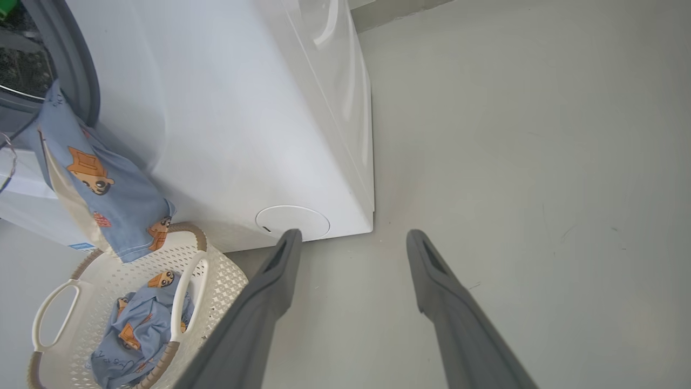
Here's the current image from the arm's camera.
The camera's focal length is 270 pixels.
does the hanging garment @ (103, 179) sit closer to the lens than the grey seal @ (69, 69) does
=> no
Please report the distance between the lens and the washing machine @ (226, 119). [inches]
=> 9.1in
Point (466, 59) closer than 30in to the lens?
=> yes
